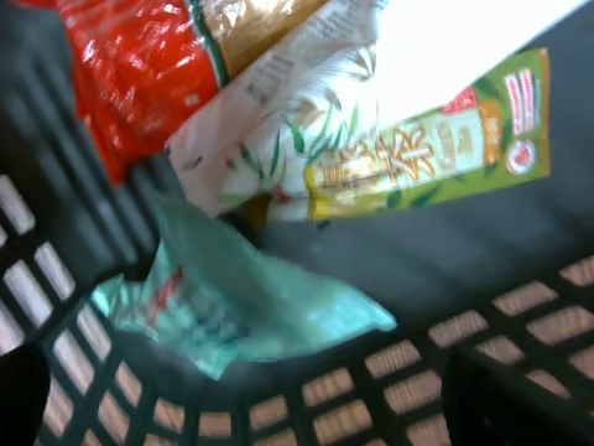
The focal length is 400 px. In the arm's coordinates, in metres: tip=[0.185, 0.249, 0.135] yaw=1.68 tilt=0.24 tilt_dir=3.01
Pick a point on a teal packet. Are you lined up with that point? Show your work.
Teal packet: at (228, 304)
Where the gripper would land: (229, 302)
Error right in the picture ≈ -0.001 m
Error up in the picture ≈ -0.001 m
Picture right, in the arm's axes = (cos(yaw), sin(yaw)) = (cos(1.68), sin(1.68)) = (-0.109, 0.994)
Picture up, in the arm's axes = (-sin(yaw), cos(yaw)) = (-0.994, -0.109)
Move = error right × picture right + error up × picture up = -0.001 × (-0.109, 0.994) + (-0.001) × (-0.994, -0.109) = (0.001, -0.001) m
New position = tip + move = (0.185, 0.249) + (0.001, -0.001) = (0.186, 0.248) m
Distance to move = √(0.001² + (-0.001)²) = 0.001 m
Lined up (within 0.02 m)? 0.001 < 0.02, so yes
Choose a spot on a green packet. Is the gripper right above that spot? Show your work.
Green packet: at (467, 149)
Where the gripper would land: (229, 302)
Error right in the picture ≈ 0.096 m
Error up in the picture ≈ 0.049 m
Picture right, in the arm's axes = (cos(yaw), sin(yaw)) = (cos(1.68), sin(1.68)) = (-0.109, 0.994)
Picture up, in the arm's axes = (-sin(yaw), cos(yaw)) = (-0.994, -0.109)
Move = error right × picture right + error up × picture up = 0.096 × (-0.109, 0.994) + 0.049 × (-0.994, -0.109) = (-0.059, 0.090) m
New position = tip + move = (0.185, 0.249) + (-0.059, 0.090) = (0.126, 0.339) m
Distance to move = √((-0.059)² + 0.090²) = 0.108 m
Lined up (within 0.02 m)? 0.108 ≥ 0.02, so no
